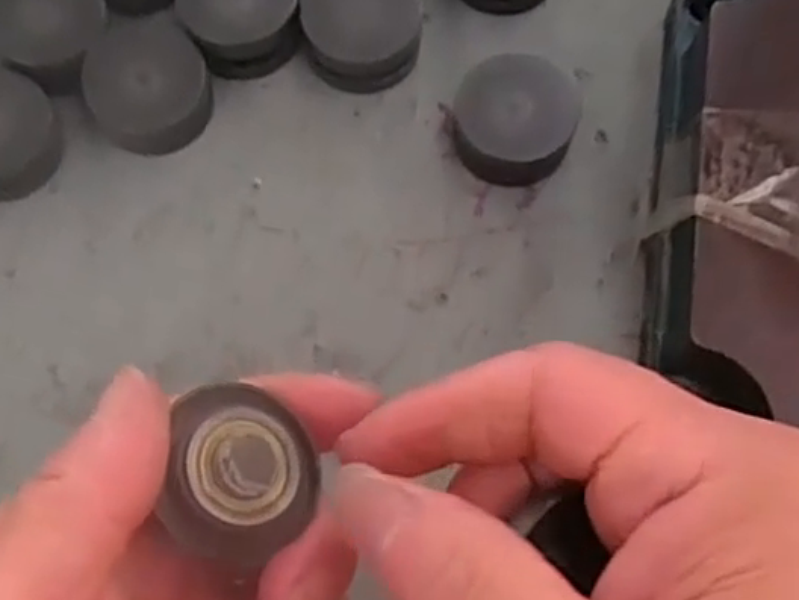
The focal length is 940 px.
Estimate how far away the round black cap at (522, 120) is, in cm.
25.9
